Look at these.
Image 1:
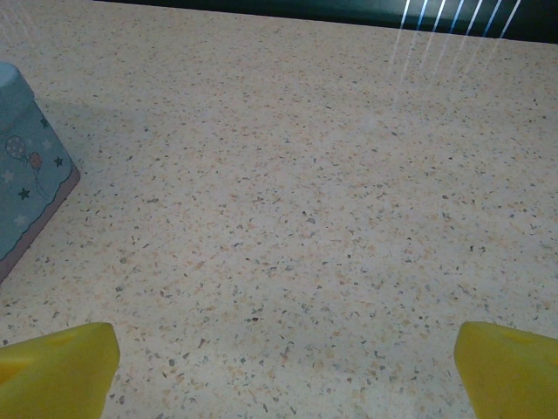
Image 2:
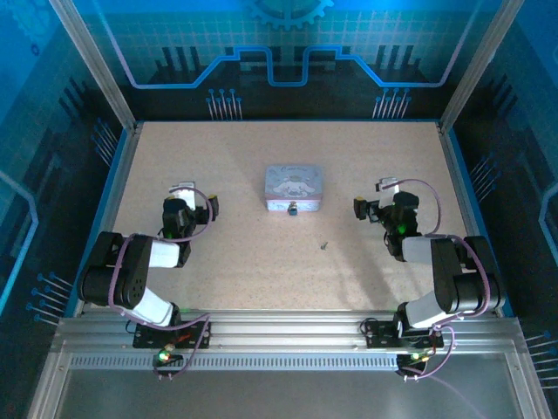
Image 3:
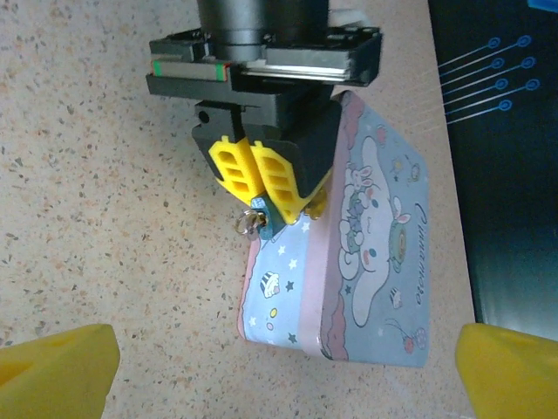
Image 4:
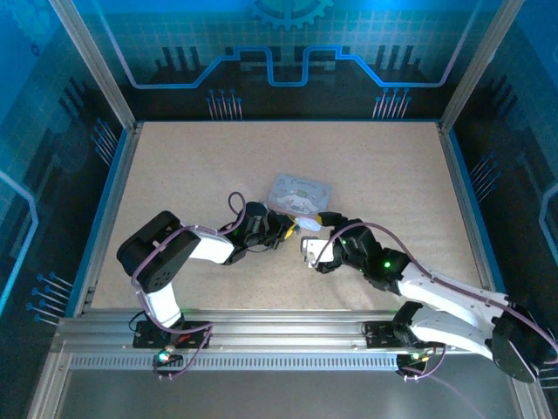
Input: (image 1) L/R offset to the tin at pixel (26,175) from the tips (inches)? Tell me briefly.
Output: Probably 5.6 in to the left.
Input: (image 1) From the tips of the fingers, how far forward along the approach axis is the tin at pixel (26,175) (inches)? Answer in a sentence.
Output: It's 4.2 in.
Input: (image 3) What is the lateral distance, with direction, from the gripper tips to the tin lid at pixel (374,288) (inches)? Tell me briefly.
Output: Close to 2.3 in to the right.
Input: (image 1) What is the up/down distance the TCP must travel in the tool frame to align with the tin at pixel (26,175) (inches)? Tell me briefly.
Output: Just 0.3 in up.
